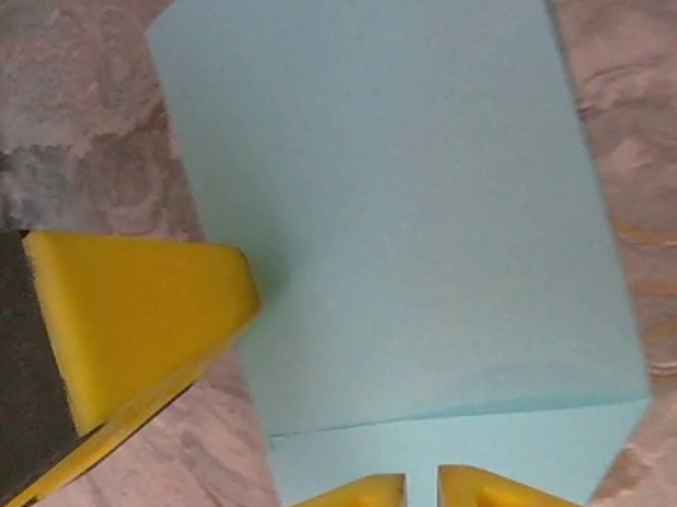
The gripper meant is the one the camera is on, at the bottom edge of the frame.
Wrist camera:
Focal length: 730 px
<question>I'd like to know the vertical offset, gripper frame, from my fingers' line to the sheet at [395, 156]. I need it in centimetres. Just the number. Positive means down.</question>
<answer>-2.2</answer>
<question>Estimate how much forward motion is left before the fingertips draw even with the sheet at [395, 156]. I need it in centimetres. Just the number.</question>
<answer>7.1</answer>
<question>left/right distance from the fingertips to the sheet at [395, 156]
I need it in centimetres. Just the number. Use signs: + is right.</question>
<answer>-0.5</answer>
